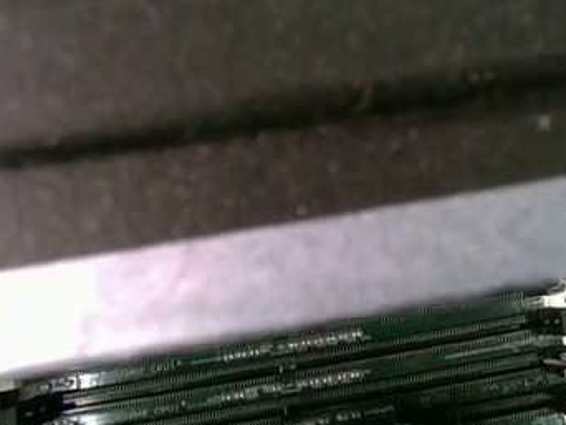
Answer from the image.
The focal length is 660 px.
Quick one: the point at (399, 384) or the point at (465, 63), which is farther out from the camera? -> the point at (399, 384)
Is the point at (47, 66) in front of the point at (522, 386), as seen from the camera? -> yes
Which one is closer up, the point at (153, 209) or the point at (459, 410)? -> the point at (153, 209)
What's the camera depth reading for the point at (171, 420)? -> about 0.177 metres
